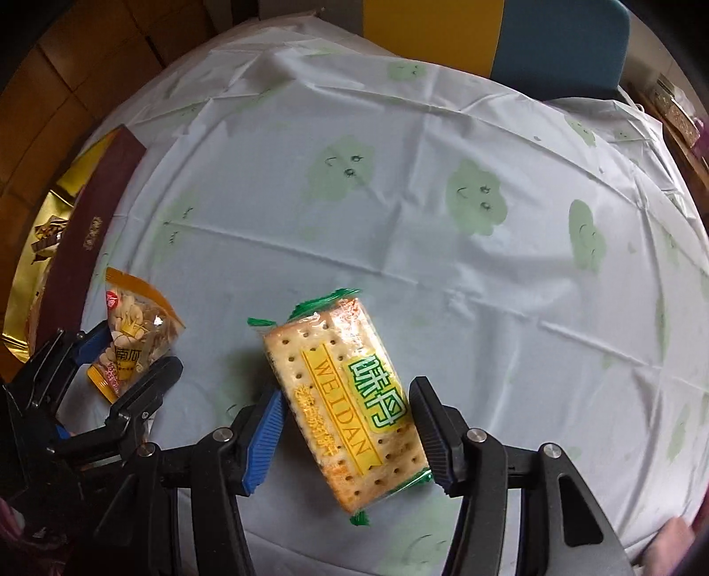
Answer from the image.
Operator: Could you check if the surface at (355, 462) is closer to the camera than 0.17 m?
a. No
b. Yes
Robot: b
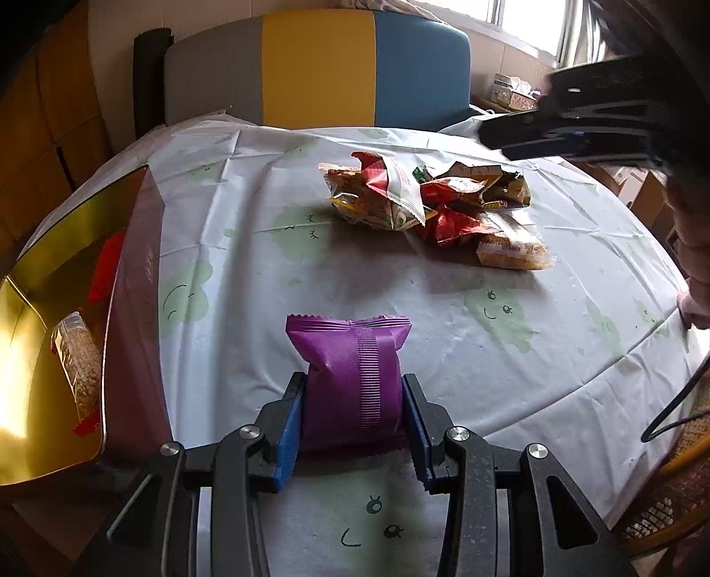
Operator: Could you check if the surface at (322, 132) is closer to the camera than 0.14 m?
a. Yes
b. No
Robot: b
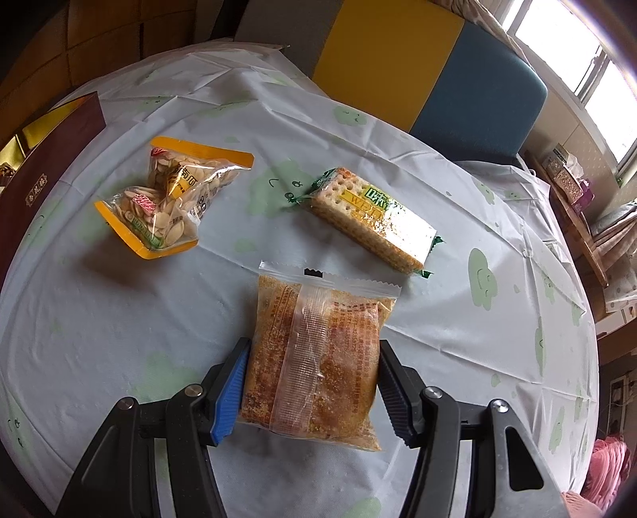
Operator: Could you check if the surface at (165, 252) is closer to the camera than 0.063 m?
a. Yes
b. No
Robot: b
